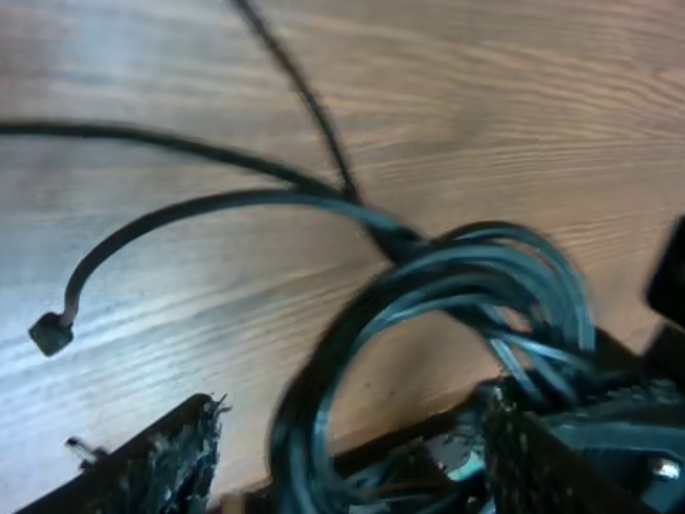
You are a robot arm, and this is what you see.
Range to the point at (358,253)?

0.355m

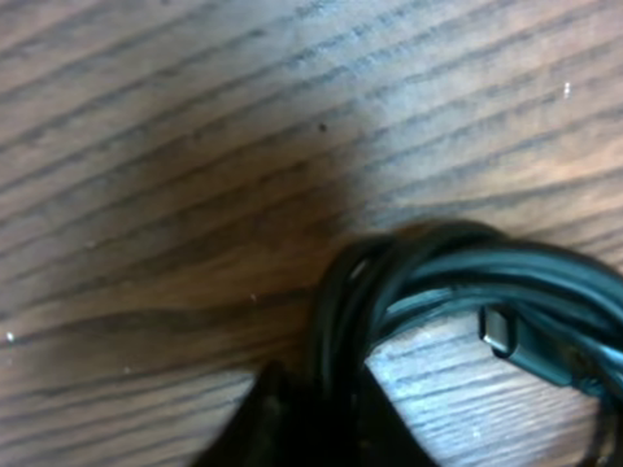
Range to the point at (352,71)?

0.088m

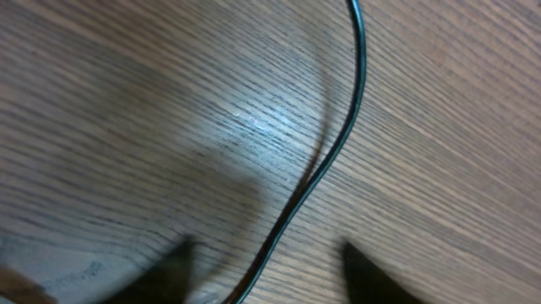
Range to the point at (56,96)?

0.114m

